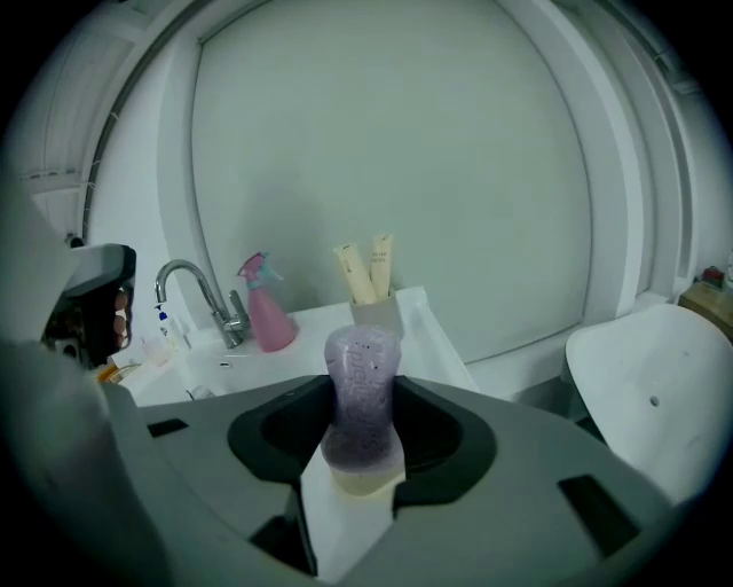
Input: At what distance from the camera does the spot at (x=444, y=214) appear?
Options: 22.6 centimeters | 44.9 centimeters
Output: 44.9 centimeters
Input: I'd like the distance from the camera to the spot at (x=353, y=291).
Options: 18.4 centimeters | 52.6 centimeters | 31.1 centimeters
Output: 31.1 centimeters
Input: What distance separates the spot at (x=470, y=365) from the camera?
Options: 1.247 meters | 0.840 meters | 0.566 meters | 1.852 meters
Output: 0.566 meters
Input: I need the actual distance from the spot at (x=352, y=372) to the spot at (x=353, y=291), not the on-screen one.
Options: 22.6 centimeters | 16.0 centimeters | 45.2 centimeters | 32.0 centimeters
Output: 22.6 centimeters
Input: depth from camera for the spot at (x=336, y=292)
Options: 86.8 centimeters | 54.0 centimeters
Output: 54.0 centimeters
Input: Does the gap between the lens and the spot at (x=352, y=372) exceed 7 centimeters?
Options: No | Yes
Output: Yes
